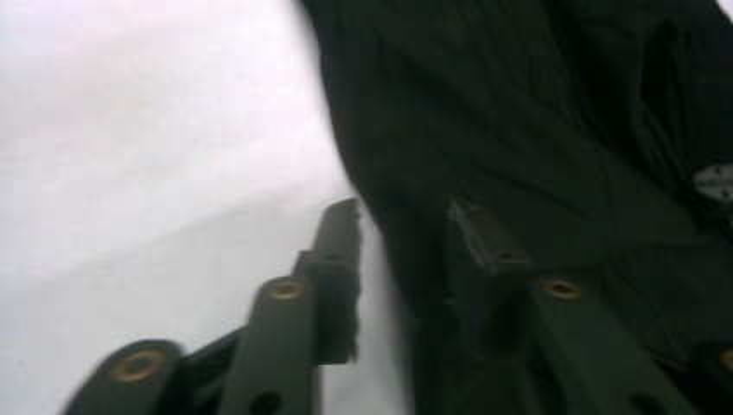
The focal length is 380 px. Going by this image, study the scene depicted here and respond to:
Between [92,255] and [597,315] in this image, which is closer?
[597,315]

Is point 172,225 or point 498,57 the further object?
point 498,57

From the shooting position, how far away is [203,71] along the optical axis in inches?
5.18

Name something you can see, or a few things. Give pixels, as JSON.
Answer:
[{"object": "shorts", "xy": [519, 130]}]

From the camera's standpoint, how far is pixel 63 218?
101mm

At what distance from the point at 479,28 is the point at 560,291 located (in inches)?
7.64

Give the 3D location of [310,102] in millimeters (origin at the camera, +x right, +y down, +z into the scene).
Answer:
(-22, -40, 143)

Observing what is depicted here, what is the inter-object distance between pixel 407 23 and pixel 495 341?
0.516 ft

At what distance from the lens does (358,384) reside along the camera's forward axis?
0.333 ft

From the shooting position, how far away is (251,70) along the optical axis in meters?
0.14

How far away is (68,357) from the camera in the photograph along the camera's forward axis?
92 millimetres

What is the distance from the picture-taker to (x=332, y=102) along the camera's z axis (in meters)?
0.14

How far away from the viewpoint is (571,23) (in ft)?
0.78

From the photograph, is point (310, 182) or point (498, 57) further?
point (498, 57)

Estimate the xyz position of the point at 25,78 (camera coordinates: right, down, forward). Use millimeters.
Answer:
(-101, -38, 110)

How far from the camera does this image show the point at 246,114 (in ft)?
0.43

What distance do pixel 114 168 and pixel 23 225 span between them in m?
0.03

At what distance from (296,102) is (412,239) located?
67 mm
